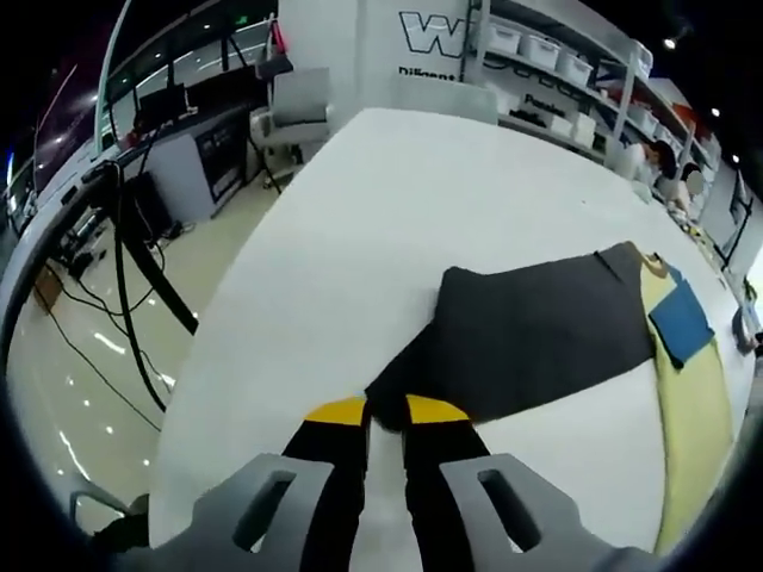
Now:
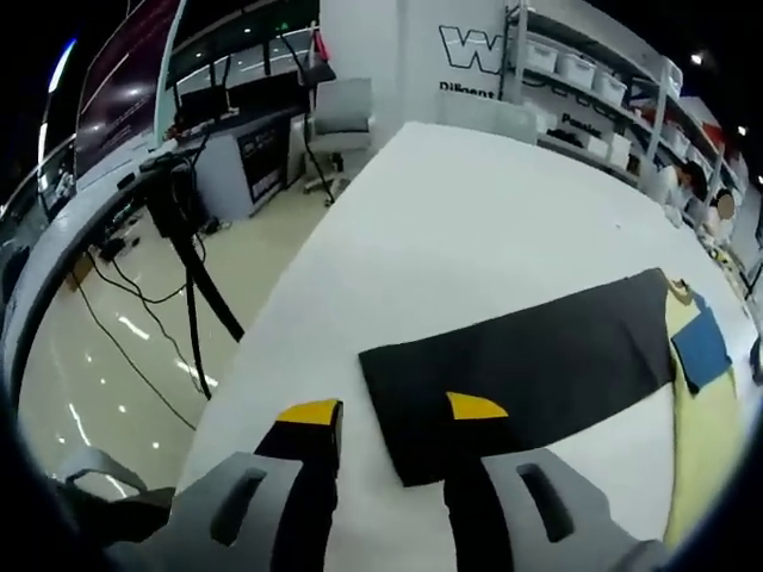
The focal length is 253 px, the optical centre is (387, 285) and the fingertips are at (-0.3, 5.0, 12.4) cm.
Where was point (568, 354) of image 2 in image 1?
[540, 332]
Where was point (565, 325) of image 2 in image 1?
[535, 301]
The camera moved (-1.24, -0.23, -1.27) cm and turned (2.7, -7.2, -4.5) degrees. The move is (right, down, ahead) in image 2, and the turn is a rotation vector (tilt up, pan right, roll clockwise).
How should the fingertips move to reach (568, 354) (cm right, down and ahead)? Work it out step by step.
Same point in image 1: (540, 332)
Lens distortion: too large to triangulate
Depth ≈ 15.2 cm
Right of the camera ≈ 13.9 cm
Down from the camera ≈ 5.3 cm
From the fingertips = (right, down, depth) - fingertips = (13.9, 5.3, 15.2) - (-0.3, 5.0, 12.4) = (14.2, 0.3, 2.8) cm
Between the fingers? no
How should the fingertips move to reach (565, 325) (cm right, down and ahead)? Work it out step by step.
Same point in image 1: (535, 301)
Lens distortion: too large to triangulate
Depth ≈ 17.1 cm
Right of the camera ≈ 14.9 cm
Down from the camera ≈ 3.4 cm
From the fingertips = (right, down, depth) - fingertips = (14.9, 3.4, 17.1) - (-0.3, 5.0, 12.4) = (15.2, -1.6, 4.7) cm
Between the fingers? no
